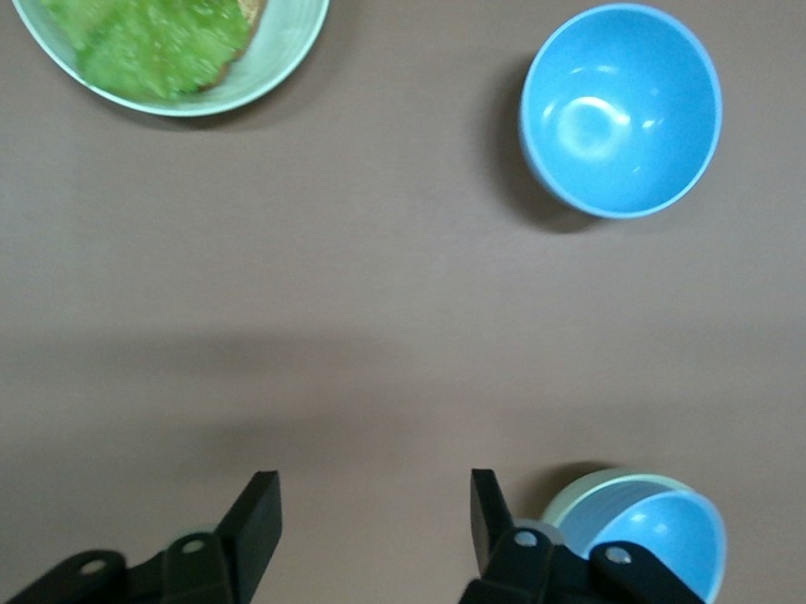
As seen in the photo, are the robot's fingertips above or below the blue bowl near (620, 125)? Below
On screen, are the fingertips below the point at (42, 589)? No
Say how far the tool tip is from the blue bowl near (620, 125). Approximately 31.6 centimeters
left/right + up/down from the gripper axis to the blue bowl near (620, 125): 16.5 centimeters to the right and 17.7 centimeters up
